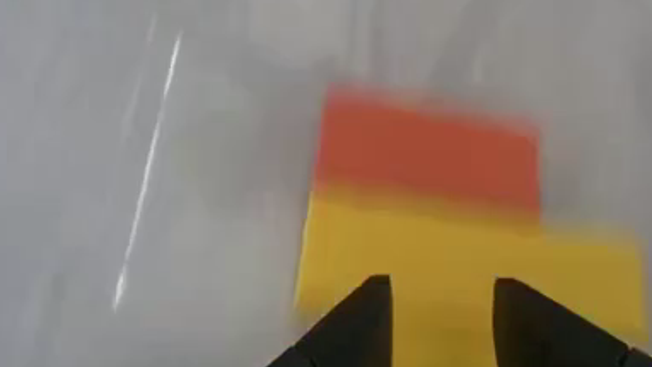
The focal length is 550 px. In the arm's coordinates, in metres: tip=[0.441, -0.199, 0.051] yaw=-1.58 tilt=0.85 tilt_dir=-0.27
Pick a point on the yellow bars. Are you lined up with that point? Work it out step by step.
Yellow bars: pixel (458, 284)
Spot straight below the gripper: (397, 337)
Error right in the image ≈ 0.017 m
Error up in the image ≈ 0.015 m
Image right, in the arm's axes = (cos(yaw), sin(yaw)) = (cos(-1.58), sin(-1.58)) = (-0.009, -1.000)
Image up, in the arm's axes = (-sin(yaw), cos(yaw)) = (1.000, -0.009)
Move = error right × image right + error up × image up = 0.017 × (-0.009, -1.000) + 0.015 × (1.000, -0.009) = (0.015, -0.017) m
New position = tip + move = (0.441, -0.199) + (0.015, -0.017) = (0.456, -0.216) m
Distance to move = √(0.015² + (-0.017)²) = 0.023 m
Lined up (within 0.02 m)? 0.023 ≥ 0.02, so no
